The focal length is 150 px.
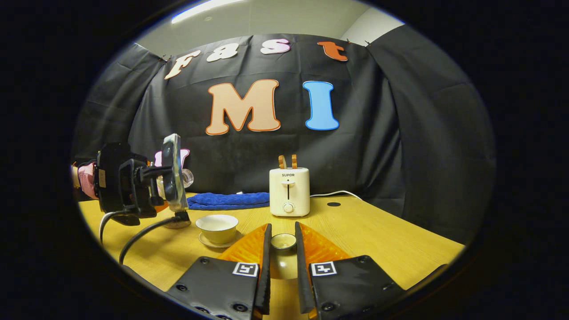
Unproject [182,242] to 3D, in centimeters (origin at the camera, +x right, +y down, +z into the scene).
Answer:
(-22.9, 19.7, 20.7)

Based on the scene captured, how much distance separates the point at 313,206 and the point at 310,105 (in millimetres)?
545

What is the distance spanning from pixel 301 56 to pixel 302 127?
1.928ft

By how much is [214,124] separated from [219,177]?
32.5 cm

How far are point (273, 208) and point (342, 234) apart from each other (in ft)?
0.787

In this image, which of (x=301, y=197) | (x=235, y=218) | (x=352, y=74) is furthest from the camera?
(x=352, y=74)

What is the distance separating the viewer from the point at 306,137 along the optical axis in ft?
2.218

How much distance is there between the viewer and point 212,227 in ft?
0.765

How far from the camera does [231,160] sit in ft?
2.308

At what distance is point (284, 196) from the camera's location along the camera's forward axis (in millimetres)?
423

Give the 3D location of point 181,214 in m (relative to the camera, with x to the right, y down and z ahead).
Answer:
(-0.283, 0.157, 0.290)

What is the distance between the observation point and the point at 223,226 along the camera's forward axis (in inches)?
9.80

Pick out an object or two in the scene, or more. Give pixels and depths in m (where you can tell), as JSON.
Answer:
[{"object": "small teacup lid", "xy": [283, 242]}, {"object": "cream toaster", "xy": [289, 191], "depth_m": 0.420}, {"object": "folded blue towel", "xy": [226, 201], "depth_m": 0.507}]

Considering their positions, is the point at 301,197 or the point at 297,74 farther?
the point at 297,74

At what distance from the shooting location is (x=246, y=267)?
0.057 m

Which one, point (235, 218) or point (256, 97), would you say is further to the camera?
point (256, 97)

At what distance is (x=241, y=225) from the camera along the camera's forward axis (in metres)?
0.358

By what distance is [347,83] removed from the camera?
2.166ft
